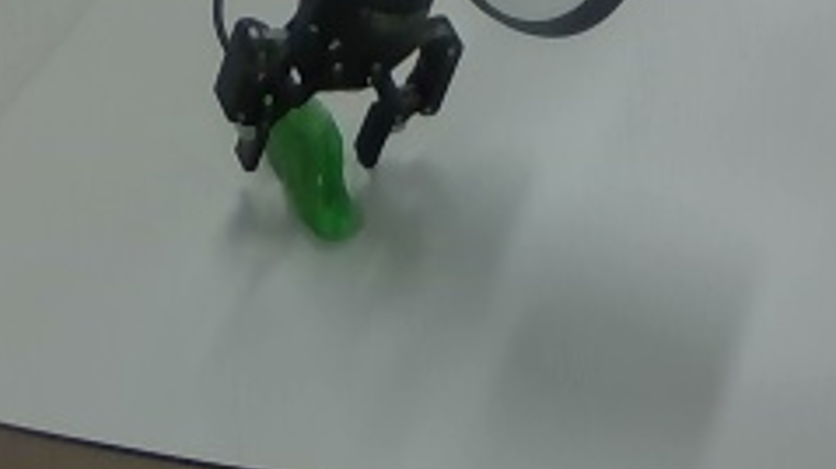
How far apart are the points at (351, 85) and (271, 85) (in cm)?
4.8
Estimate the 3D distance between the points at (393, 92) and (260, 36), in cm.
10.1
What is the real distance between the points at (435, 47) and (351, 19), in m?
0.094
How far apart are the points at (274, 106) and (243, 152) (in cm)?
4.3
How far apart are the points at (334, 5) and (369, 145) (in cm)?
14.8
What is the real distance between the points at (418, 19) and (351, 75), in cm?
6.7
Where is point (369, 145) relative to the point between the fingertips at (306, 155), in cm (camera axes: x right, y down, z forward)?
4.0, -0.7, 0.6
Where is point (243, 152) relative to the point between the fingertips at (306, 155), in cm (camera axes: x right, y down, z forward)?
-4.0, 0.0, -3.1
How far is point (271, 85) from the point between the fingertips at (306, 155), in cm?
6.5
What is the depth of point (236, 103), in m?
1.251
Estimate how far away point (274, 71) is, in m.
1.269
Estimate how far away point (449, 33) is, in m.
1.271
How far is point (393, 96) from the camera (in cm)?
128.1
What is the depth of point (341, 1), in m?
1.199
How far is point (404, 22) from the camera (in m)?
1.207
